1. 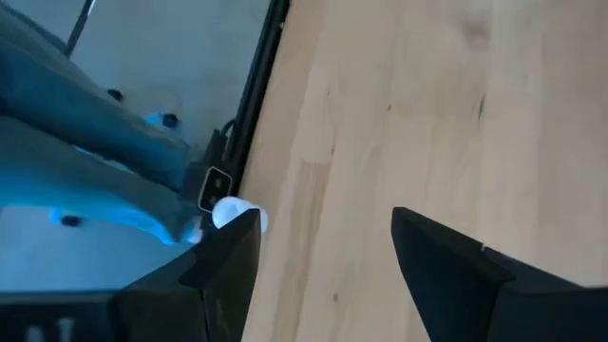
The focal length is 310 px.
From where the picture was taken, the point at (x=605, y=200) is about 254 millimetres away.
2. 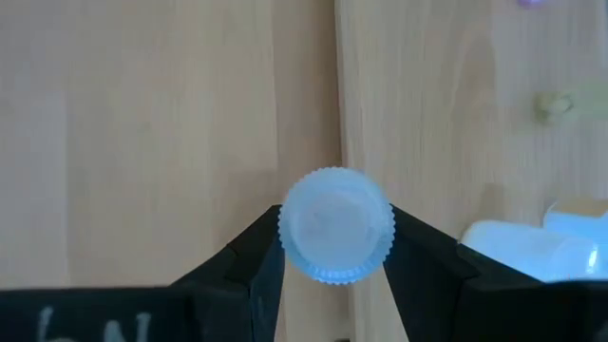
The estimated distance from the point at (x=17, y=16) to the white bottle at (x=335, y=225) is 261 millimetres.
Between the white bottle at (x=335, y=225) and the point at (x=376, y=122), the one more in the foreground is the white bottle at (x=335, y=225).
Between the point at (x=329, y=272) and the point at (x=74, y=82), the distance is 223 millimetres.
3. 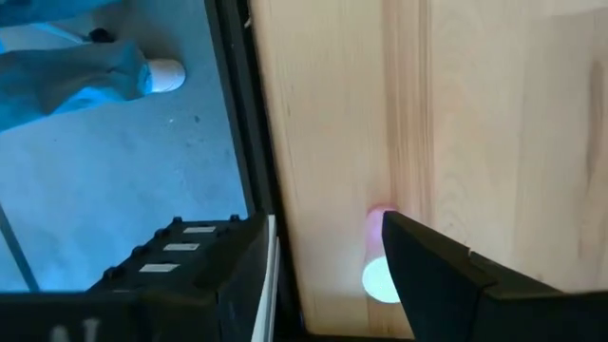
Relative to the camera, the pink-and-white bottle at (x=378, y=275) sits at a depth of 147 millimetres.
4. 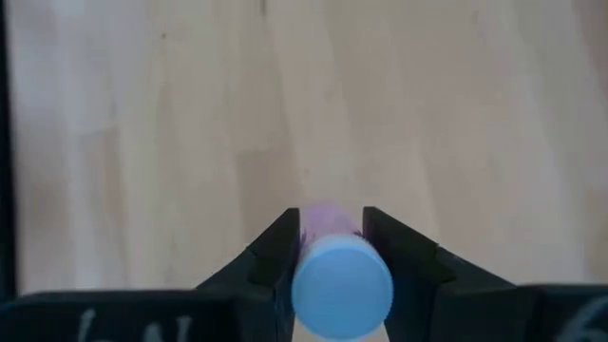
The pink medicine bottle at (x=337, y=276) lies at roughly 74 millimetres from the camera.
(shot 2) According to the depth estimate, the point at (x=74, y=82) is 208 millimetres from the camera.
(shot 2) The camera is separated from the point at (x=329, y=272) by 82 millimetres.
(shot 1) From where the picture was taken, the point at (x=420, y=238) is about 88 millimetres away.
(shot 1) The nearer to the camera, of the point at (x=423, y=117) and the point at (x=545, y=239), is the point at (x=545, y=239).
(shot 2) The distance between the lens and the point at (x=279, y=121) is 226 millimetres.
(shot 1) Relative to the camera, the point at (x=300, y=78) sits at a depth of 368 millimetres.
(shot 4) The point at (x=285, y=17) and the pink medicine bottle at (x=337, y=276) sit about 238 millimetres from each other.
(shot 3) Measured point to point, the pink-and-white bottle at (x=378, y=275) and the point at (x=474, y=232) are 85 millimetres apart.
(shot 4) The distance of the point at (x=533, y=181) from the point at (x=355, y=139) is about 133 millimetres.
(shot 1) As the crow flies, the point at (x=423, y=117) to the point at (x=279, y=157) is 157 millimetres.
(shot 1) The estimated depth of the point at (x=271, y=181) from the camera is 338 millimetres.
